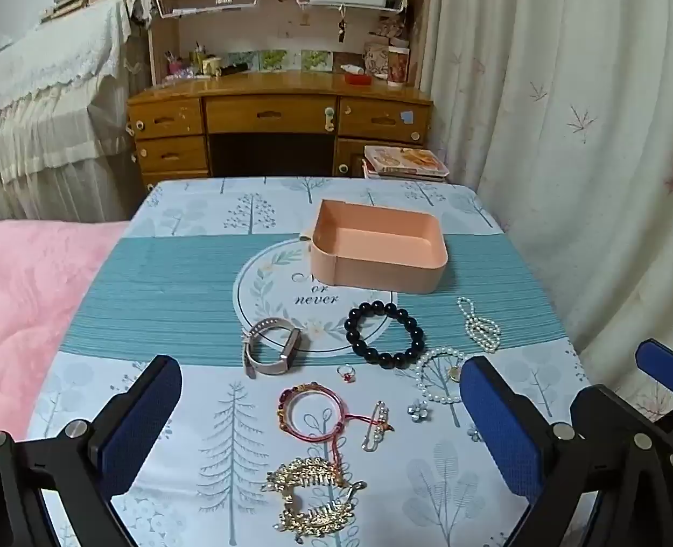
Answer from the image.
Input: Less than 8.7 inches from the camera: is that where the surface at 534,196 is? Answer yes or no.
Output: No
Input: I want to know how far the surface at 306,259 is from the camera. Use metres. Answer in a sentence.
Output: Looking through the camera, the surface at 306,259 is about 0.459 metres away.
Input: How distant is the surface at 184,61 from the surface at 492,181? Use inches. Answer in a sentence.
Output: Going straight from the surface at 492,181 to the surface at 184,61 covers 59.5 inches.
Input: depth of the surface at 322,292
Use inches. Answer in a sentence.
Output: The surface at 322,292 is at a depth of 16.3 inches.
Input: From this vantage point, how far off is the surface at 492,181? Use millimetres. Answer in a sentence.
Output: The surface at 492,181 sits 753 millimetres from the camera.
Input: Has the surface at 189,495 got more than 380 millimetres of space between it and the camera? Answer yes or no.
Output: No
